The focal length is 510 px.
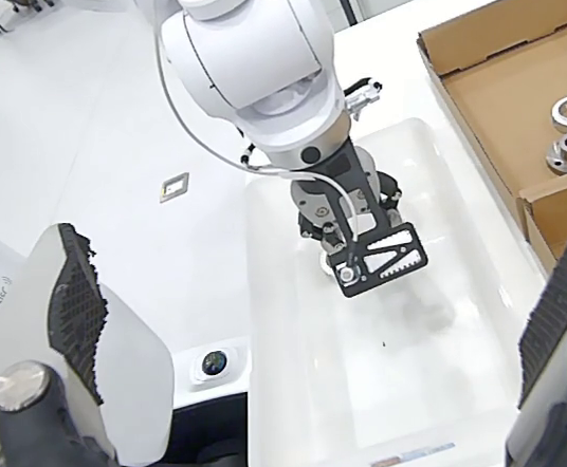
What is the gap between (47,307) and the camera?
9.9 cm

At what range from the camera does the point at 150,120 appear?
2.571 metres

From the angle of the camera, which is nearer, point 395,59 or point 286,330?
point 286,330

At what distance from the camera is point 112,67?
3252 mm

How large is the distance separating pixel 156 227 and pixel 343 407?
166.8cm

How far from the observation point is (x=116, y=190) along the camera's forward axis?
230.9 centimetres

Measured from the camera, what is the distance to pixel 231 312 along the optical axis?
1.564 meters

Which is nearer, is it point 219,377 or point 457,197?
point 457,197

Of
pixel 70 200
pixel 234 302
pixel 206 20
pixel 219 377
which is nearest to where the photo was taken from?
pixel 206 20

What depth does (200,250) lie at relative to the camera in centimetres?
180.1

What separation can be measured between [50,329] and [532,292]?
41.4 cm

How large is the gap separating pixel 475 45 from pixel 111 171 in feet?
6.878

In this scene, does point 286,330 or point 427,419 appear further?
point 286,330

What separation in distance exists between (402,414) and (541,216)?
20.2 centimetres

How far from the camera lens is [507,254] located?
454mm

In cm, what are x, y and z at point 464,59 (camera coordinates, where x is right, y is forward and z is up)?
(23.2, 63.2, 22.9)

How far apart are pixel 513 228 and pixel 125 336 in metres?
0.401

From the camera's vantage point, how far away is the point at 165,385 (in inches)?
22.85

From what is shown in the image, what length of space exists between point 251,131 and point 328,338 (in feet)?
0.726

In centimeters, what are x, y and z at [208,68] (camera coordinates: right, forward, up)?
(-5.0, 32.0, 10.4)

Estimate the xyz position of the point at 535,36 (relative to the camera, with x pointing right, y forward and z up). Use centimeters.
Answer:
(32.4, 61.1, 25.8)

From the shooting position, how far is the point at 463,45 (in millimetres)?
622

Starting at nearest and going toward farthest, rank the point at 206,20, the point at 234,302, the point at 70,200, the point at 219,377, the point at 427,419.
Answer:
the point at 206,20, the point at 427,419, the point at 219,377, the point at 234,302, the point at 70,200
